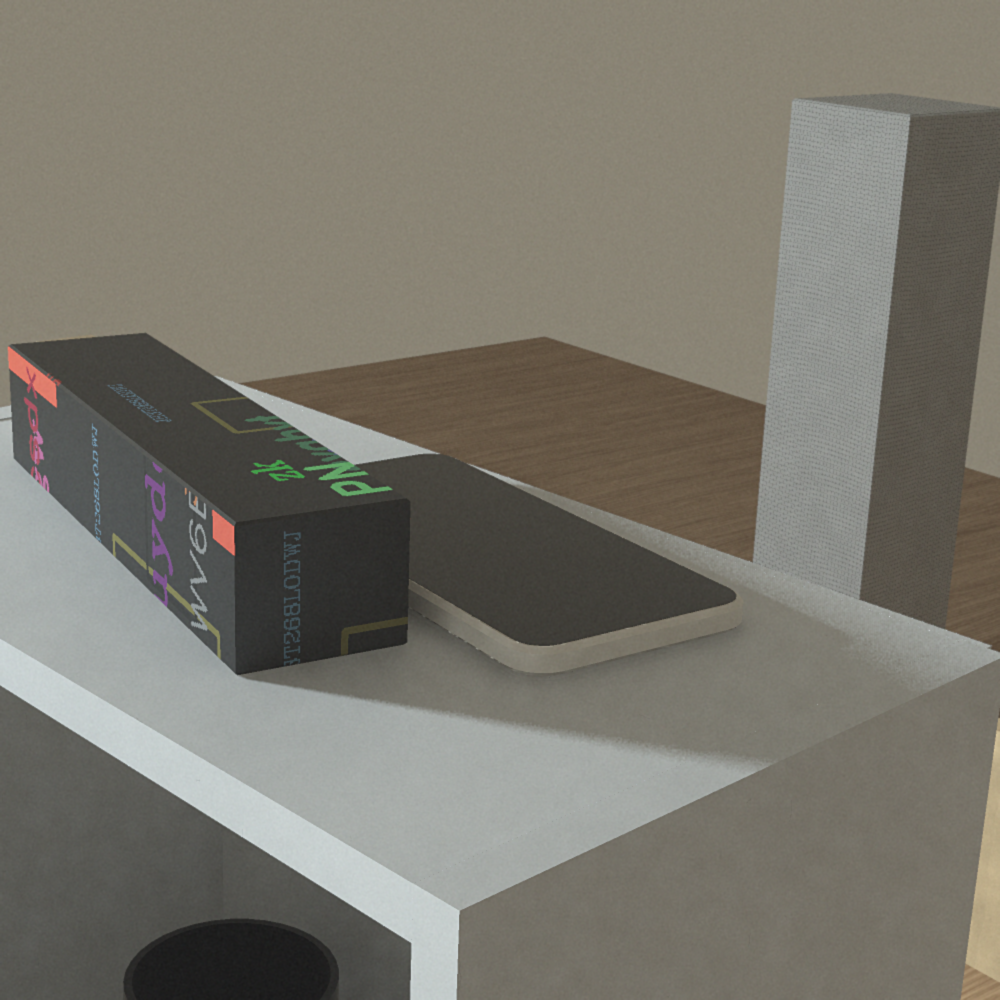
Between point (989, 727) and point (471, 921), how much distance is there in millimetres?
189

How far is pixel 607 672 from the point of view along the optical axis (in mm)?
460

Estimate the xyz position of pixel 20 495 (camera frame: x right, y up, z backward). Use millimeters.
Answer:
(-151, 1, -574)

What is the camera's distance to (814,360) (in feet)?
11.013

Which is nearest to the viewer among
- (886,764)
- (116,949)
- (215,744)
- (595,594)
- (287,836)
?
(287,836)

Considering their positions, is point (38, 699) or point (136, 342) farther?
point (136, 342)

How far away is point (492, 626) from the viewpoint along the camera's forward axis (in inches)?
18.28

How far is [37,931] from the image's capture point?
72.2 cm

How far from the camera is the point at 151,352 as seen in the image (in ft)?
1.941

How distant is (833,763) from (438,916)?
0.396 feet

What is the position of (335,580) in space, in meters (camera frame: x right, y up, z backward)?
(-0.041, -0.020, -0.455)

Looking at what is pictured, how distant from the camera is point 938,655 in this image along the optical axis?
477 mm

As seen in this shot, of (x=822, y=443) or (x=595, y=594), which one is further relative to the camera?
(x=822, y=443)

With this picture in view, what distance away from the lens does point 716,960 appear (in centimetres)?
41.7

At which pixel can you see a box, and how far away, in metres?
(214, 501), 0.451 metres

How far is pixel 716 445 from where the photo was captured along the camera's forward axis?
5704mm

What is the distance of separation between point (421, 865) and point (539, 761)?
0.177 feet

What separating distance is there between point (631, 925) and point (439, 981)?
51 mm
